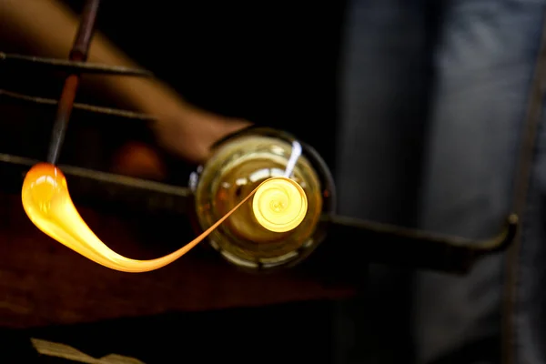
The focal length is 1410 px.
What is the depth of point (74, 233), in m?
0.94
